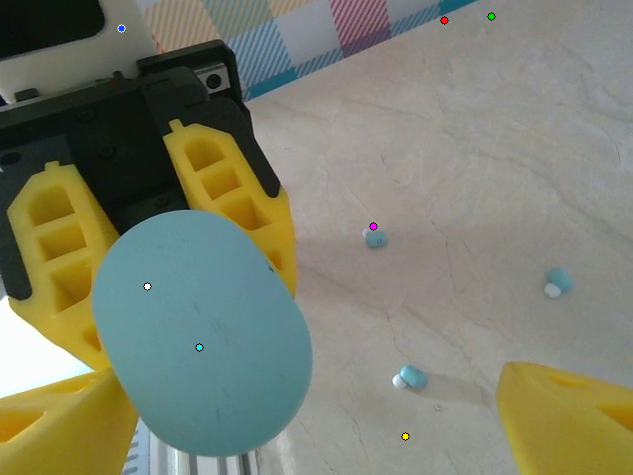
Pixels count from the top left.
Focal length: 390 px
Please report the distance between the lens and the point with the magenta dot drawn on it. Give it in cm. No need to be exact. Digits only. 43
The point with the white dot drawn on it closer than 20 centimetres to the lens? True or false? true
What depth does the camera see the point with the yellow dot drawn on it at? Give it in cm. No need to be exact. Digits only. 31
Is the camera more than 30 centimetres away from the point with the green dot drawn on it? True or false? true
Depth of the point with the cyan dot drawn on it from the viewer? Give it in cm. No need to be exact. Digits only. 8
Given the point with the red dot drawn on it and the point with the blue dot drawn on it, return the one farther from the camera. point with the red dot drawn on it
